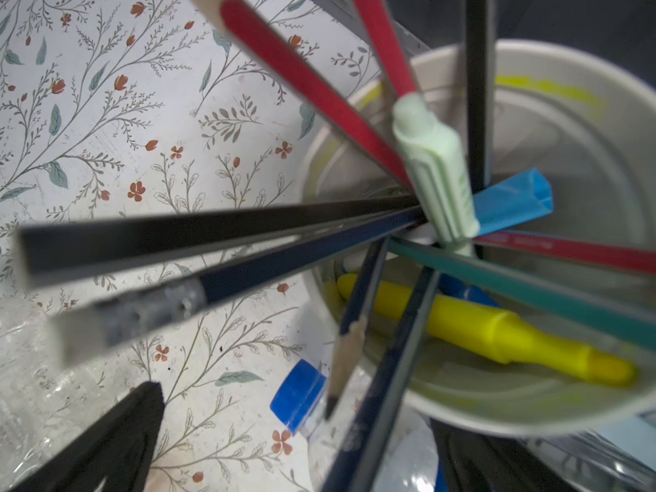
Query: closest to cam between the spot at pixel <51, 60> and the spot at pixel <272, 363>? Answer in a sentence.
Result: I'd say the spot at pixel <272, 363>.
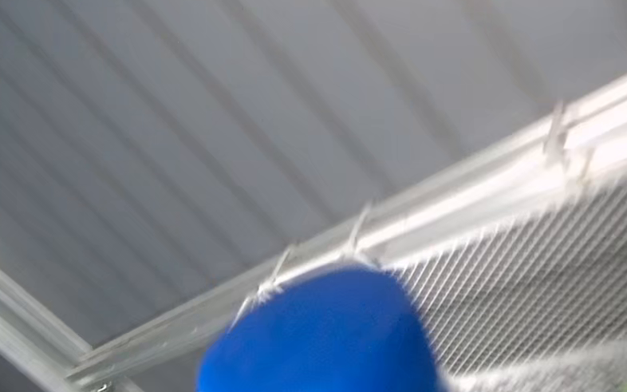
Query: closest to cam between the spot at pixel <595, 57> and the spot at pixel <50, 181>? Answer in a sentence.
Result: I'd say the spot at pixel <595, 57>.
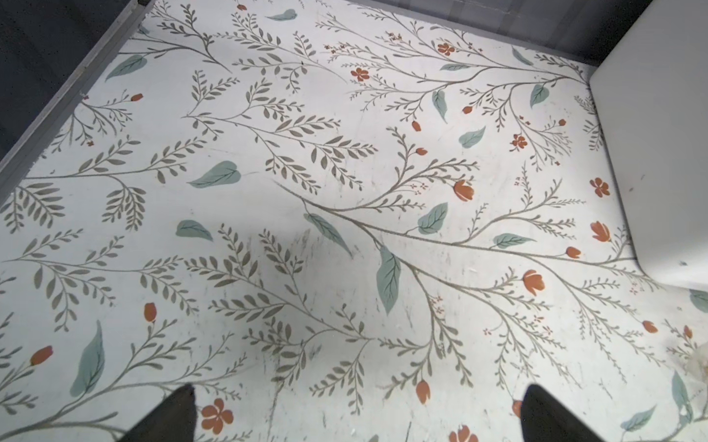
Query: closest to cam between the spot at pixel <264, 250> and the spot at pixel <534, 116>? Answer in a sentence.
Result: I'd say the spot at pixel <264, 250>.
